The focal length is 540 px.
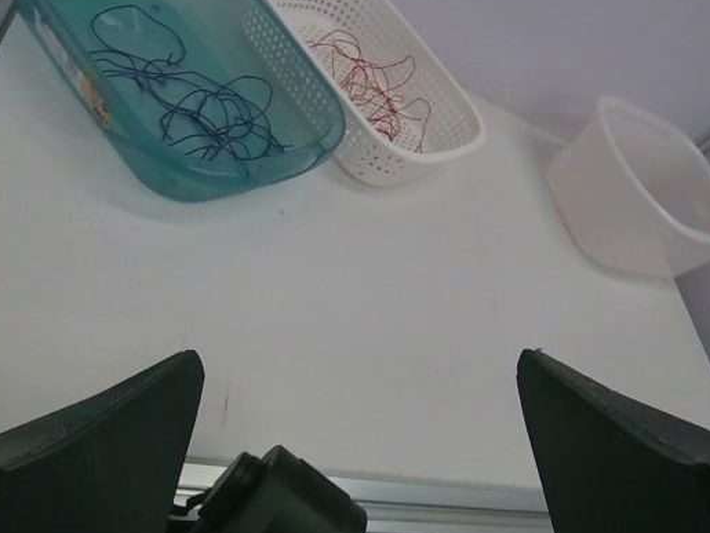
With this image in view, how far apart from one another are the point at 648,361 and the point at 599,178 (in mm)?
295

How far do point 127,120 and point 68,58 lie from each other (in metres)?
0.085

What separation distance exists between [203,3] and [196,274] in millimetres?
375

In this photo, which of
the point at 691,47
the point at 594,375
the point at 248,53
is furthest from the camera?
the point at 691,47

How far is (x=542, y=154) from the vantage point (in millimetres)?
1010

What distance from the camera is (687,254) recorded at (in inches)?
33.27

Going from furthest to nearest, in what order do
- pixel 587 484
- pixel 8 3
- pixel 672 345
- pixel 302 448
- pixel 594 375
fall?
pixel 672 345, pixel 594 375, pixel 8 3, pixel 302 448, pixel 587 484

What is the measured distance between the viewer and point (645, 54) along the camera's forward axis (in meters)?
0.953

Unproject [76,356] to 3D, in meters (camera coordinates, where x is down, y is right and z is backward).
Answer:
(0.068, -0.212, -0.410)

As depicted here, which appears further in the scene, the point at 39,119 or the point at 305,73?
the point at 305,73

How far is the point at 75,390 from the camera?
39.6 cm

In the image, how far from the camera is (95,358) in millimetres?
415

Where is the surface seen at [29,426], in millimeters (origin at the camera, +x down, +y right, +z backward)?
(26, -54, -88)

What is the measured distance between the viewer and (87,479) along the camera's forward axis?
8.7cm

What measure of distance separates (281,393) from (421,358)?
0.173 meters

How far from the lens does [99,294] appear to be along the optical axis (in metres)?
0.446

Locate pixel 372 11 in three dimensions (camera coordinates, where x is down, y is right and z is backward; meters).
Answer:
(-0.380, 0.027, -0.826)

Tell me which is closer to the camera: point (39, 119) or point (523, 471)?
point (39, 119)

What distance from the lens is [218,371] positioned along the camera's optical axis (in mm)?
460

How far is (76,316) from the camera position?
1.399 feet

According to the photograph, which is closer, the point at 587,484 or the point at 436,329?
the point at 587,484

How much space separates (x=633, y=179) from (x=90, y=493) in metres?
0.850

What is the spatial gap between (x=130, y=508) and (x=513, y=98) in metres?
1.043
